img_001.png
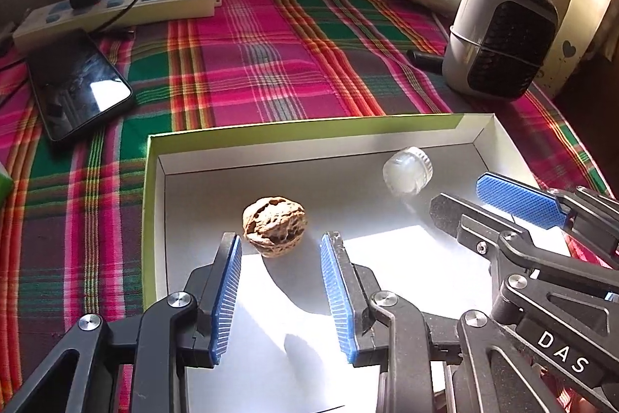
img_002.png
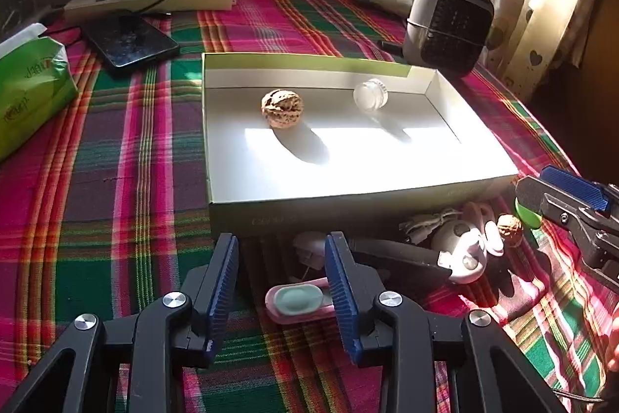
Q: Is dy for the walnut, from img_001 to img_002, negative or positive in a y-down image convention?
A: Negative.
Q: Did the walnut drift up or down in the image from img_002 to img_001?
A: Down.
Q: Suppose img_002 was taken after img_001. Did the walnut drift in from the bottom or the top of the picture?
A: The bottom.
